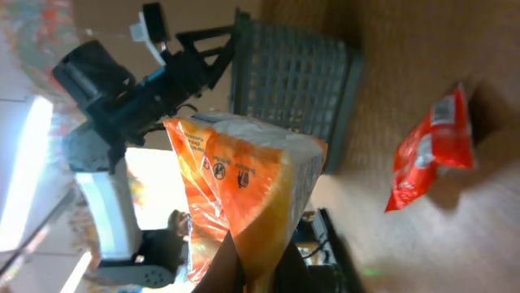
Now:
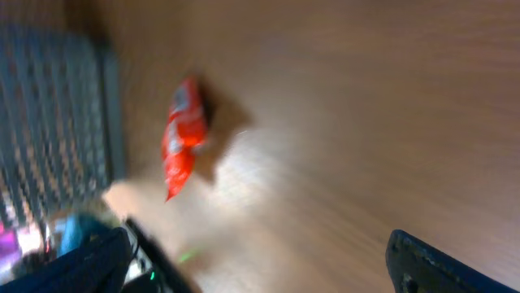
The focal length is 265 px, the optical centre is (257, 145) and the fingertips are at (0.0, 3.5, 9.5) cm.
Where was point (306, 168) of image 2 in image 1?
out of view
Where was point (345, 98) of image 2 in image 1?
out of view
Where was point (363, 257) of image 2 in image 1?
out of view
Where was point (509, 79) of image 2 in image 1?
out of view
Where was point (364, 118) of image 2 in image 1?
out of view
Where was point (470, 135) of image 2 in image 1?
out of view
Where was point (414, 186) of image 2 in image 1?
out of view
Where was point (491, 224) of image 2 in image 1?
out of view
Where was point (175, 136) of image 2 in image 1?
[429, 150]
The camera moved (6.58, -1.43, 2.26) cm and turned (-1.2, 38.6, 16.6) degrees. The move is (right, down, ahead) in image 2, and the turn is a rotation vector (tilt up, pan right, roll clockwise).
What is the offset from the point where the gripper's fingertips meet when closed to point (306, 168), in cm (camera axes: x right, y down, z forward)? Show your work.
In image 1: out of view, so can't triangulate
Depth by eye ≈ 27.5 cm
Right of the camera = (x - centre x) * depth / focal length = (306 - 257) * 27.5 / 265 = 5.1 cm
Down from the camera = (y - centre y) * depth / focal length = (168 - 145) * 27.5 / 265 = 2.4 cm
Offset = (right, down, depth) - fingertips = (5.1, 2.4, 27.5) - (0.0, 3.5, 9.5) = (5.1, -1.1, 18.0) cm
Is that point where the fingertips would close? no
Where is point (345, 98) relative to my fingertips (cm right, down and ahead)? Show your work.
In image 1: out of view, so can't triangulate
Depth by eye ≈ 23.3 cm
Right of the camera = (x - centre x) * depth / focal length = (345 - 257) * 23.3 / 265 = 7.7 cm
Down from the camera = (y - centre y) * depth / focal length = (98 - 145) * 23.3 / 265 = -4.1 cm
Offset = (right, down, depth) - fingertips = (7.7, -4.1, 23.3) - (0.0, 3.5, 9.5) = (7.7, -7.6, 13.8) cm
Is that point where the fingertips would close? no
